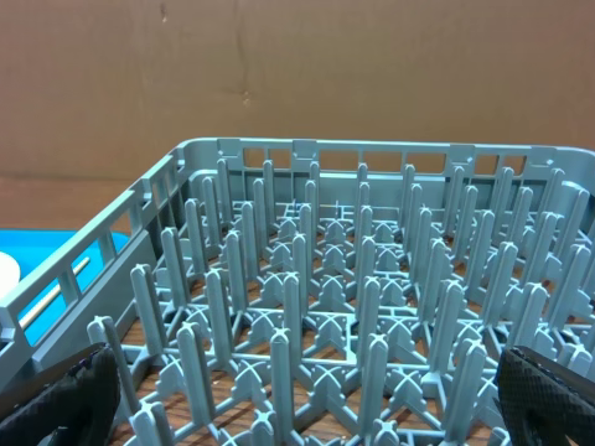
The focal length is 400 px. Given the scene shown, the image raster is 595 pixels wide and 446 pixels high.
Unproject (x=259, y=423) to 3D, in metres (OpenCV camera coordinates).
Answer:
(-0.022, 0.115, 0.231)

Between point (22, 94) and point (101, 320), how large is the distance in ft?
1.763

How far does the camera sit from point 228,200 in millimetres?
497

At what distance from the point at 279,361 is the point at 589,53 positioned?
1.817 feet

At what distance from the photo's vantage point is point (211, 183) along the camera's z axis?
47.7cm

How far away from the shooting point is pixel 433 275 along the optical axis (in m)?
0.312

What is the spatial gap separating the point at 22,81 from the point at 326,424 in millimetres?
633

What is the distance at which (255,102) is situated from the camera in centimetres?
56.9

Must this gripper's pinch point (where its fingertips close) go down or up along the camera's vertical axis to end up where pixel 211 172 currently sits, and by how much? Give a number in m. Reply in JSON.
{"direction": "up", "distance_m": 0.096}

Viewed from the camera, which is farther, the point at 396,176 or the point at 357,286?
the point at 396,176

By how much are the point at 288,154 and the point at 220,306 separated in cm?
26.4

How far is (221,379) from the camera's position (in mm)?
303

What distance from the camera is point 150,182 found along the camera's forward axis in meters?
0.391

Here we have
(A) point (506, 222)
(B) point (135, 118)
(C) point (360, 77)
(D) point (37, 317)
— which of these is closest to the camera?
(D) point (37, 317)

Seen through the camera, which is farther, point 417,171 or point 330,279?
point 417,171

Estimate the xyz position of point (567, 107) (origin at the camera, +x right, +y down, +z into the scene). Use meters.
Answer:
(0.364, -0.157, 0.529)

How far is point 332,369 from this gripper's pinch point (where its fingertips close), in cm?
19.0

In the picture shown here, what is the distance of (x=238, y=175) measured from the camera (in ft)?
1.656

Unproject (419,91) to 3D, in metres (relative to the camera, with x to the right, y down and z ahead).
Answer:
(0.165, -0.179, 0.538)

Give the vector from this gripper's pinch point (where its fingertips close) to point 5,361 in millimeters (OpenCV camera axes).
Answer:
(-164, 42, 131)

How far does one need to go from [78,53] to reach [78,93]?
0.184 ft

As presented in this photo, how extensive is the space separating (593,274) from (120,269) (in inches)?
16.87

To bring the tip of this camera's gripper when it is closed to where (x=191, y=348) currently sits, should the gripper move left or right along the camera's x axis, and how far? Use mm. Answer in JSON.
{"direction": "left", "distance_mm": 64}

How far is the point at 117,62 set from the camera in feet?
1.851

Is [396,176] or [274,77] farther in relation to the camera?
[274,77]

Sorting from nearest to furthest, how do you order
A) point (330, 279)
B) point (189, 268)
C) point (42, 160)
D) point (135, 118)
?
1. point (330, 279)
2. point (189, 268)
3. point (135, 118)
4. point (42, 160)

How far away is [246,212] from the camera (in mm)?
402
